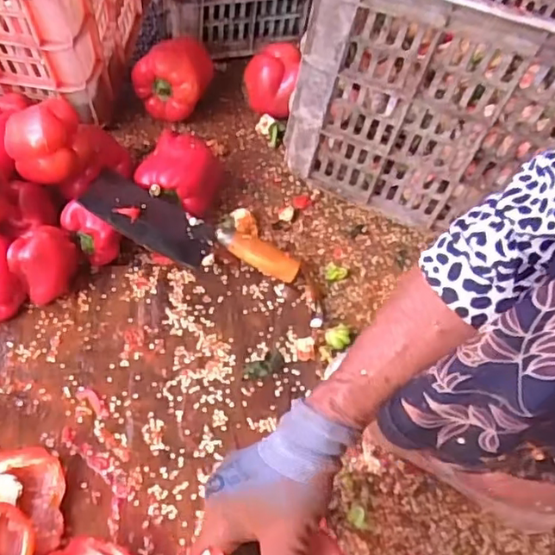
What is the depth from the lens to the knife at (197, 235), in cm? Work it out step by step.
Edge pixels: (85, 190), (291, 283)
Actual span parallel to the image plane ≈ 25.7 cm
Apparent span = √((291 − 85)² + (283 − 190)²) = 226 px
Focal length ≈ 590 px
Distance = focal length × actual span / apparent span = 590 × 25.7 / 226 = 67.1 cm
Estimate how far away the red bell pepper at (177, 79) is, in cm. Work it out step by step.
Edge pixels: (174, 37), (174, 122)
Actual span parallel to the image plane ≈ 12.1 cm
Apparent span = 122 − 37 = 85 px
Distance = focal length × actual span / apparent span = 590 × 12.1 / 85 = 84.0 cm
